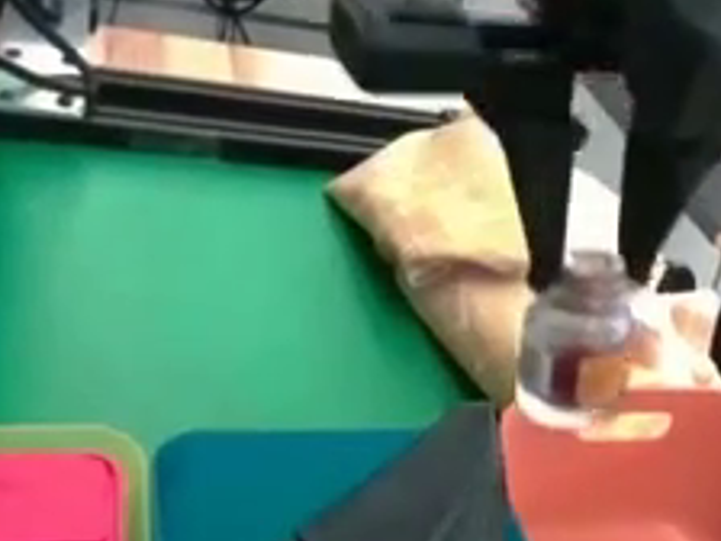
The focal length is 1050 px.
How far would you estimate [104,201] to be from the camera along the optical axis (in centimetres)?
62.4

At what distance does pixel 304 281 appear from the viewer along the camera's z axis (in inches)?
23.61

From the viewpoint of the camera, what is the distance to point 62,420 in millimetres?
478

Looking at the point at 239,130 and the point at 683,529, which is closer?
the point at 683,529

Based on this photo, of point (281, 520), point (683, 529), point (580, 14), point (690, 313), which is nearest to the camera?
point (580, 14)

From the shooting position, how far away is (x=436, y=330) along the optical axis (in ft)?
1.886

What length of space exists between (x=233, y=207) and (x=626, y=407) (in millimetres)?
294

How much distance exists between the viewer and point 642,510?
0.471 m

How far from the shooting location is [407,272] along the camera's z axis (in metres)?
0.579

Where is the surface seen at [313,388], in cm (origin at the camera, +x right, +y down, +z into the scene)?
(-2.0, 5.8, 52.8)

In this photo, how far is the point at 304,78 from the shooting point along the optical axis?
0.789 m

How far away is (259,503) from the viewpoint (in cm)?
41.0

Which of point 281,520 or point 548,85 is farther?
point 281,520

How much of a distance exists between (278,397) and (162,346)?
6.2cm

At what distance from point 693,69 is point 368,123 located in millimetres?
487

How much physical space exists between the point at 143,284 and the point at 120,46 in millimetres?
256

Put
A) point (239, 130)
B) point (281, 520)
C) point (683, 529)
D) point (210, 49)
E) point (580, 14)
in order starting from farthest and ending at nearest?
point (210, 49), point (239, 130), point (683, 529), point (281, 520), point (580, 14)

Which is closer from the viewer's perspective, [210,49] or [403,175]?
[403,175]

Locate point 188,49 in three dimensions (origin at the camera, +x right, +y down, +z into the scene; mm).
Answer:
(-118, -158, 790)

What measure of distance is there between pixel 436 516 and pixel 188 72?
70.1 centimetres

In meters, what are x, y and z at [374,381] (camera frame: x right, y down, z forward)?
(0.010, 0.057, 0.542)

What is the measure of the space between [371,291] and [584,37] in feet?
1.034

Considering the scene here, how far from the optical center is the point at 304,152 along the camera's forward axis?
70.4 cm
